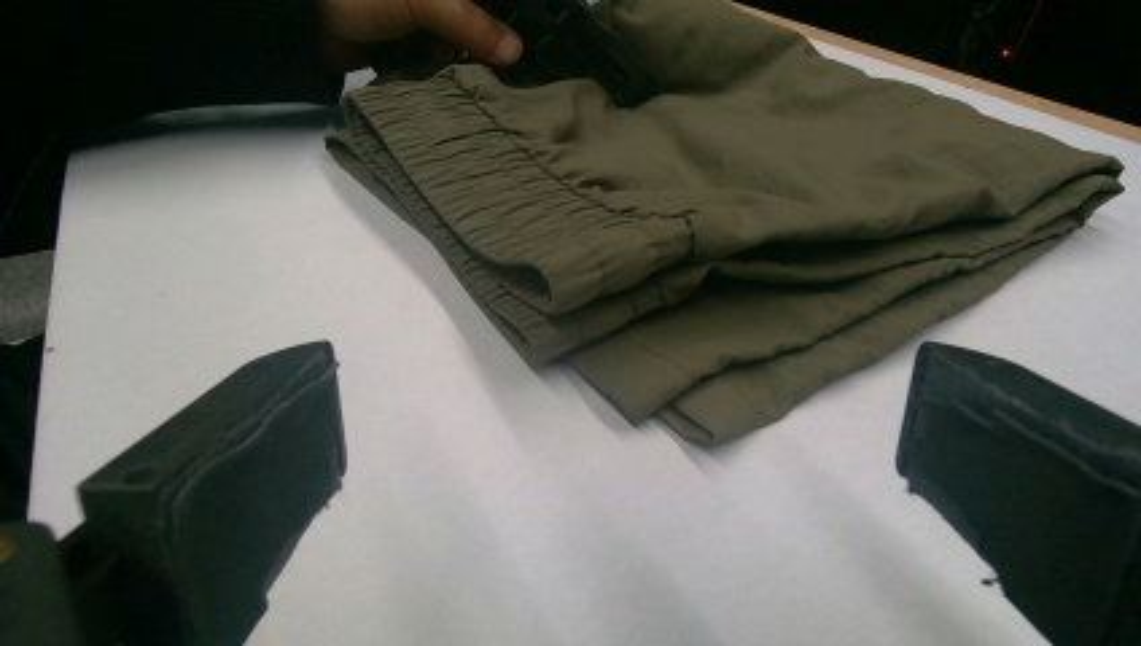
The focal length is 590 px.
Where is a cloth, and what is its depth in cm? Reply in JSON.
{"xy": [711, 240], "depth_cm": 18.2}
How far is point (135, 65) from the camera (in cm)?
28.8
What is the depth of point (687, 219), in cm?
18.6
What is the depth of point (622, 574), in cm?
14.3
